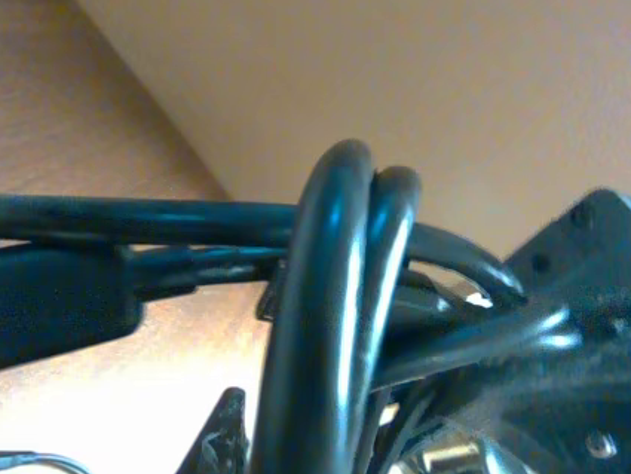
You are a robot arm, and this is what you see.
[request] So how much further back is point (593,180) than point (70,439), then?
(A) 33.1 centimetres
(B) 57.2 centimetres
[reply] A
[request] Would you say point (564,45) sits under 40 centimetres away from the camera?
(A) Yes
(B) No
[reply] B
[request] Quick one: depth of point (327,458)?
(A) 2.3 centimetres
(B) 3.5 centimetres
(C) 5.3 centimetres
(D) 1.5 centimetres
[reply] C
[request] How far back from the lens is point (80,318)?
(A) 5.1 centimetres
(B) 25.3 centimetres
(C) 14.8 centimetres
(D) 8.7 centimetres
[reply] D
